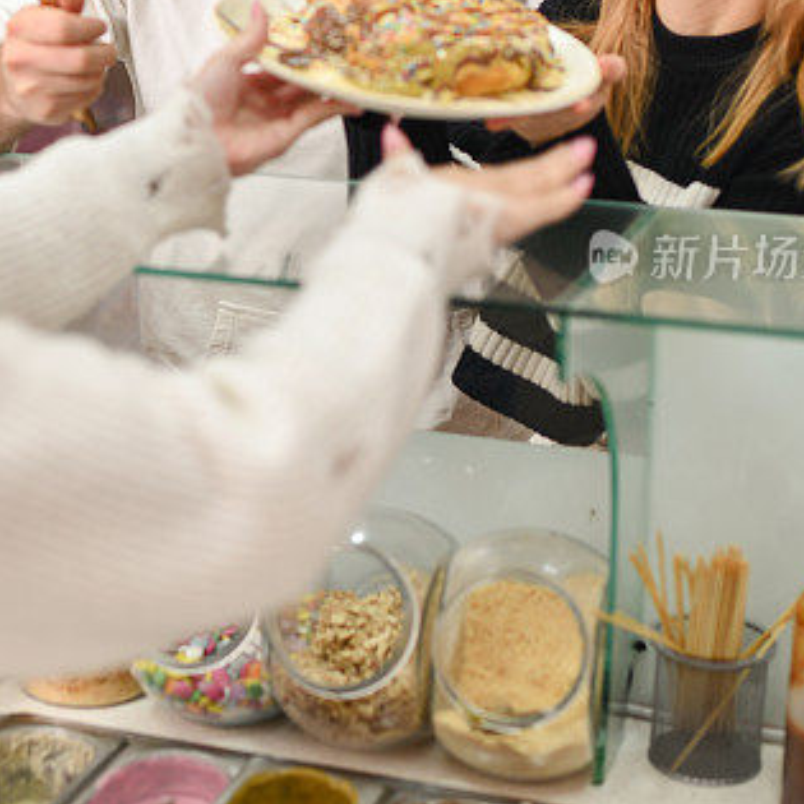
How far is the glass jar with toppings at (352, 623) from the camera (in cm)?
127.6
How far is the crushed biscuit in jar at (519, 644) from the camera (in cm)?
125.2
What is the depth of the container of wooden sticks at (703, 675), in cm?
124.5
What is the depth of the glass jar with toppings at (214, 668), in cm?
131.2
